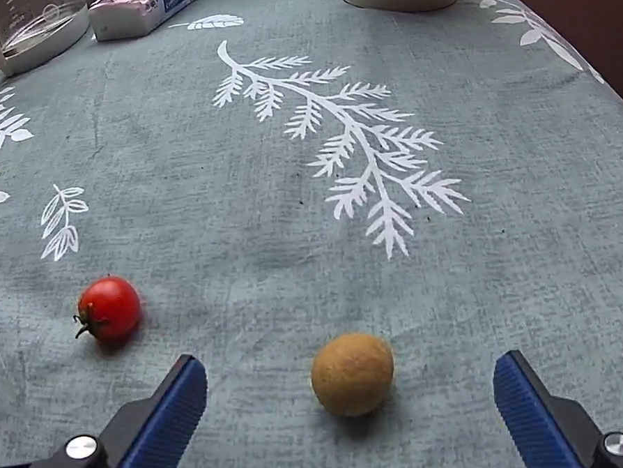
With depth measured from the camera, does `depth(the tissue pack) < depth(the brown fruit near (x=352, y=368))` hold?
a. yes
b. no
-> b. no
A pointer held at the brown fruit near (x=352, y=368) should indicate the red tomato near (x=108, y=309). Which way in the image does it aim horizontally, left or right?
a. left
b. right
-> a. left
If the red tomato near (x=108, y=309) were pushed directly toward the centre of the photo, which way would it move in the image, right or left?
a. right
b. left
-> a. right
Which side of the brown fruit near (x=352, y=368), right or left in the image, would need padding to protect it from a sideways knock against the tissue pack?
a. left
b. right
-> a. left
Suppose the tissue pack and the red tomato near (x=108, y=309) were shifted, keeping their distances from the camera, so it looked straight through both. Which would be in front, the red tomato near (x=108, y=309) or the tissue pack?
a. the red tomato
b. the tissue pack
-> a. the red tomato
